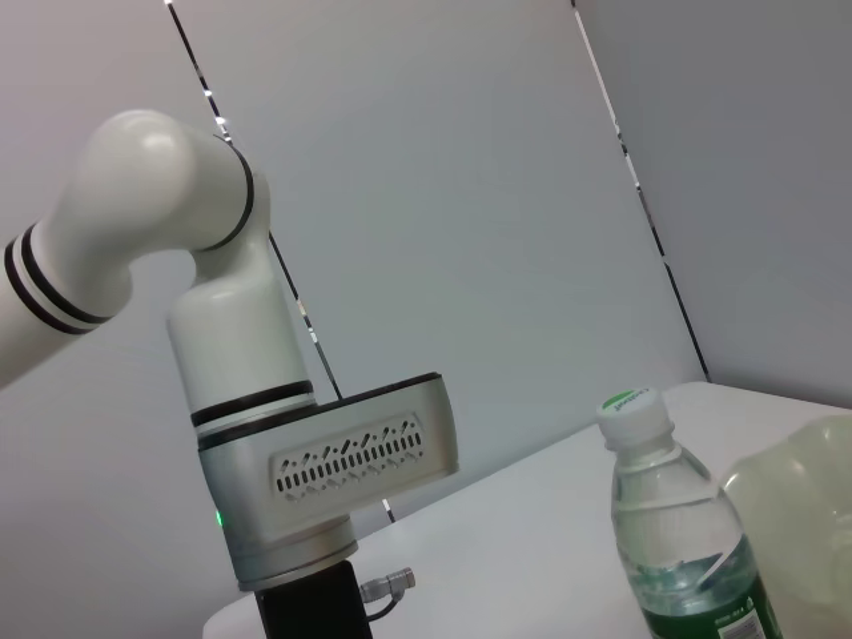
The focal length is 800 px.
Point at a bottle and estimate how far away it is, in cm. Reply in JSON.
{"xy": [671, 534], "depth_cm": 37.3}
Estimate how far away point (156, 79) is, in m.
0.82
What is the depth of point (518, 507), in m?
0.78
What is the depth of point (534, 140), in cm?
89.8
